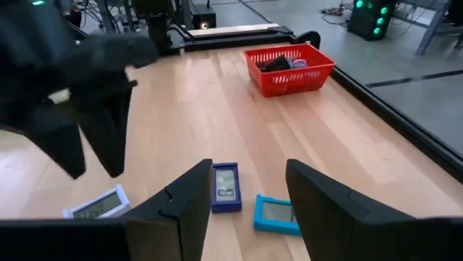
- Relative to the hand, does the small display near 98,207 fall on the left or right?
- left
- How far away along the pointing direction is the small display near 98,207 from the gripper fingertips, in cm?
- 11.8 centimeters
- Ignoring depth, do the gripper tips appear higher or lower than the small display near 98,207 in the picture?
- higher
